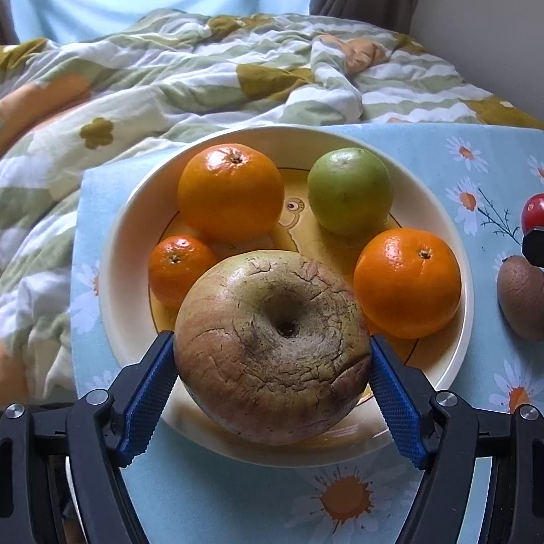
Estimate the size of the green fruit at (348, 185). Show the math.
Physical span ≈ 5.0 cm
Edges: (342, 148), (357, 235)
Span in the image = √((357 − 342)² + (235 − 148)²) = 88 px
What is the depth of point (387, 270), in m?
0.13
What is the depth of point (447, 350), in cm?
13.0
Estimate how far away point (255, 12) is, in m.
1.07
